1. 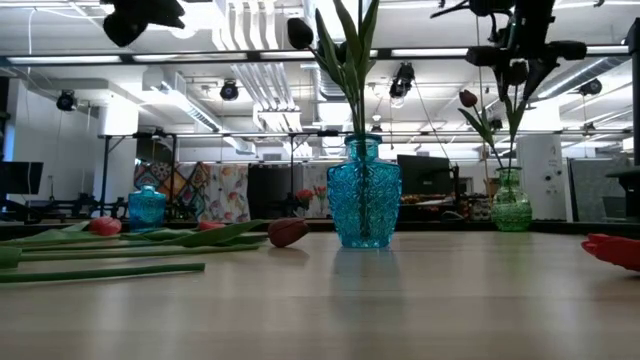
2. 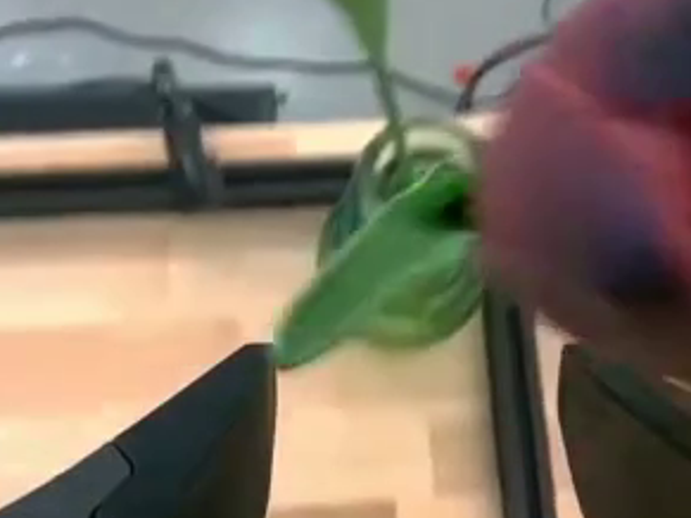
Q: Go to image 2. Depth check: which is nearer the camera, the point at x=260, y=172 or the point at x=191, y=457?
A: the point at x=191, y=457
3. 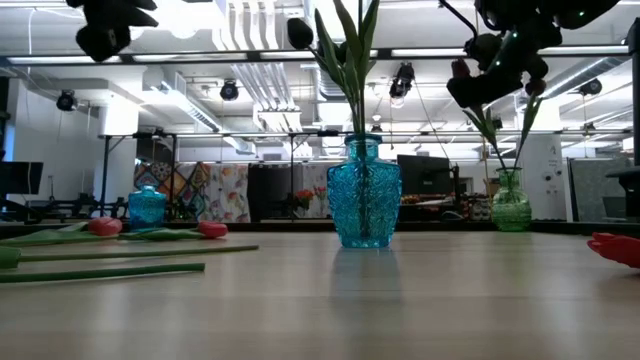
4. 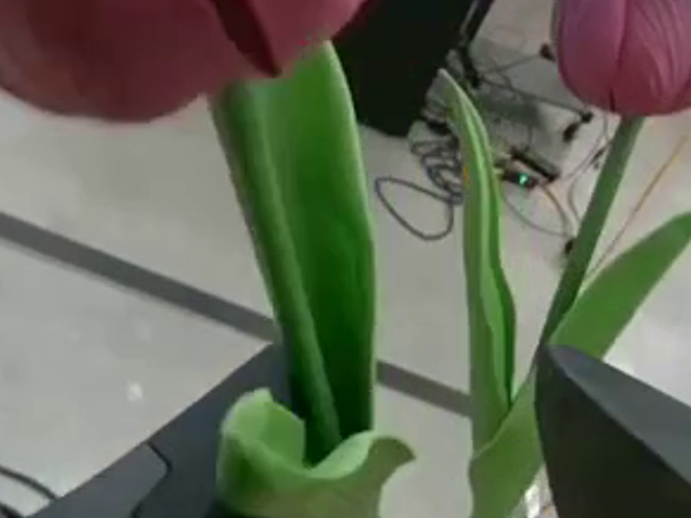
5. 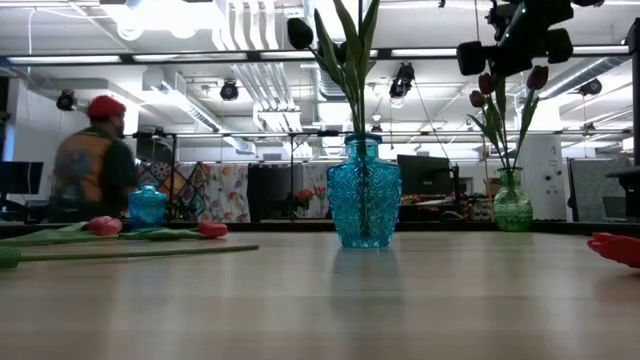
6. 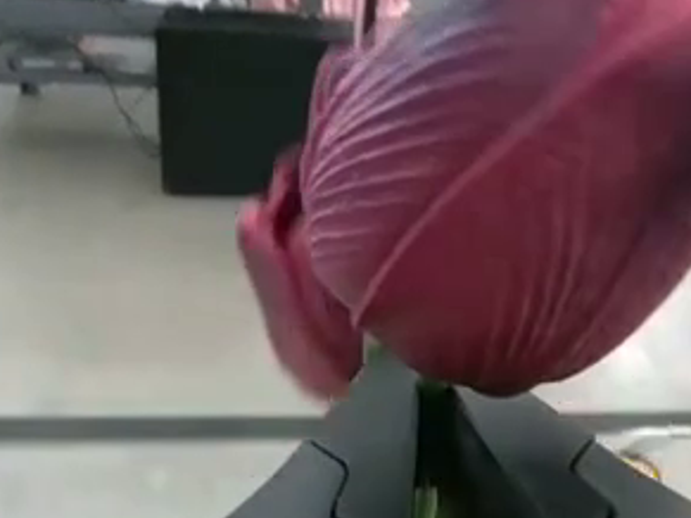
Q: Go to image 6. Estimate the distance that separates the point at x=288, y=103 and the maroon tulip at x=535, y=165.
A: 2393 millimeters
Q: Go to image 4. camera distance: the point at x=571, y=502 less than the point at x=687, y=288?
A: yes
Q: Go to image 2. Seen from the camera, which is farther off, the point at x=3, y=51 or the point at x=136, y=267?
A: the point at x=3, y=51
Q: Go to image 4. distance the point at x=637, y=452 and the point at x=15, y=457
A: 1376 millimeters
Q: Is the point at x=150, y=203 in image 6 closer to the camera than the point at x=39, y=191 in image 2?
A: no
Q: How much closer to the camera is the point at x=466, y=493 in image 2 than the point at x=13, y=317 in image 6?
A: 1650 millimeters
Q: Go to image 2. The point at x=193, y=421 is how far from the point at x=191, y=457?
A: 8 millimeters
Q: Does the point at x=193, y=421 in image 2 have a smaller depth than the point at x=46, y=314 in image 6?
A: yes
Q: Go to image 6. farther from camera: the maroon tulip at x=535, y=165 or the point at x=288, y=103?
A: the point at x=288, y=103
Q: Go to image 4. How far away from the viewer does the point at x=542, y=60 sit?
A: 3390 millimeters
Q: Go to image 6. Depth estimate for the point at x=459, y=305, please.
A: 77 millimeters
